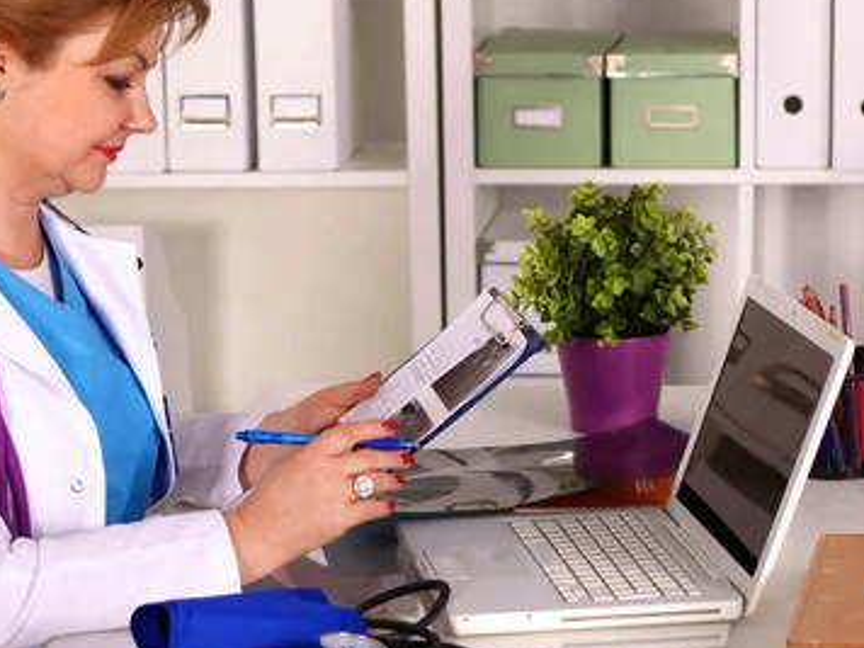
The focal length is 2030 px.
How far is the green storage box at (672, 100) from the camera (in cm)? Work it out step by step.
Opposite edges: (672, 33), (672, 168)
Real size ≈ 19.9 cm
Apparent size = 168 − 33 = 135 px
Distance = focal length × real size ÷ apparent size = 2030 × 19.9 ÷ 135 = 299.2 cm
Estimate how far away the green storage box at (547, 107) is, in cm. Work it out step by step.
Opposite edges: (475, 96), (607, 97)
Real size ≈ 19.6 cm
Apparent size = √((607 − 475)² + (97 − 96)²) = 132 px
Distance = focal length × real size ÷ apparent size = 2030 × 19.6 ÷ 132 = 301.4 cm
